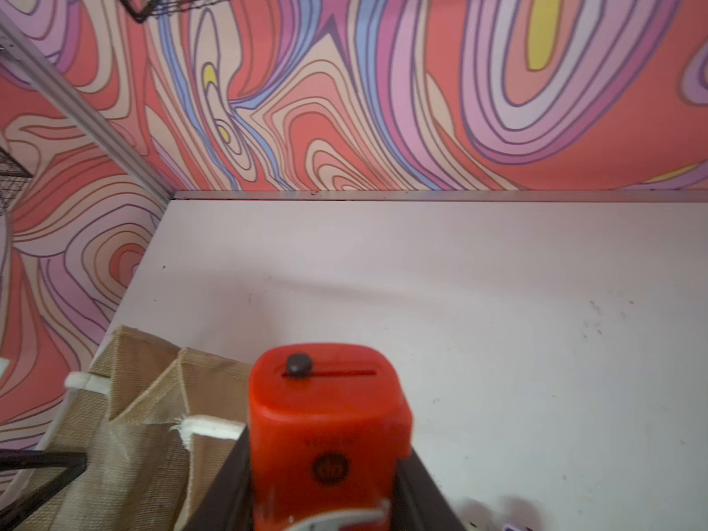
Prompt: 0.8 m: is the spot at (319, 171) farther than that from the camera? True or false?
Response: false

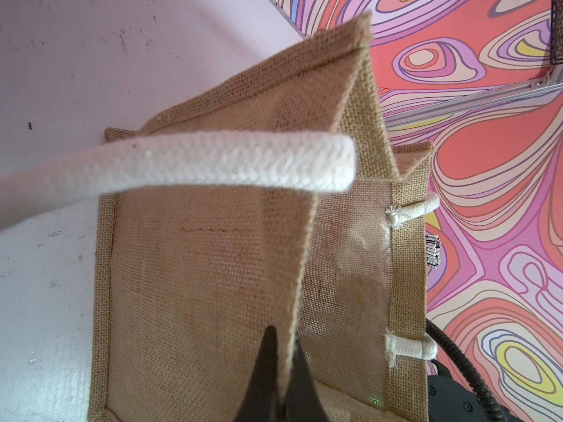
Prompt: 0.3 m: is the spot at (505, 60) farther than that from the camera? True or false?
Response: true

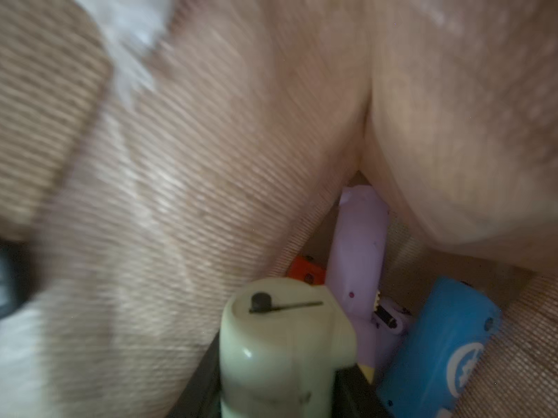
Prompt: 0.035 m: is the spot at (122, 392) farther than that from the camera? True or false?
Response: true

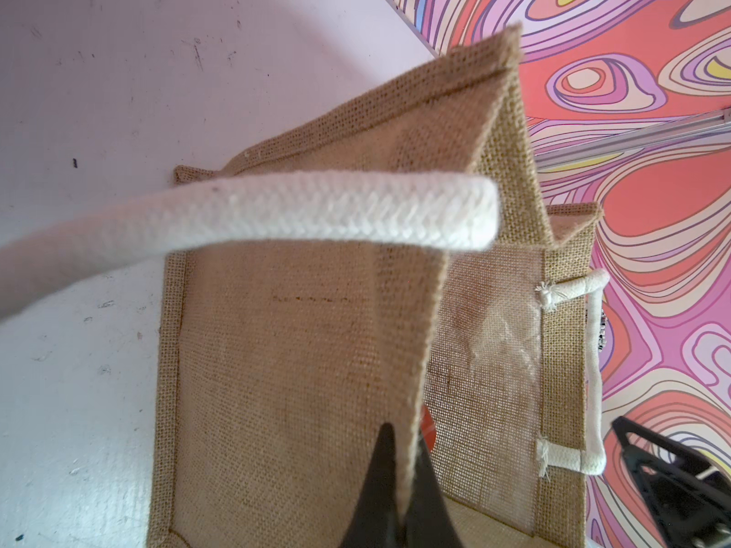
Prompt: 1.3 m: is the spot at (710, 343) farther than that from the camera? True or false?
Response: false

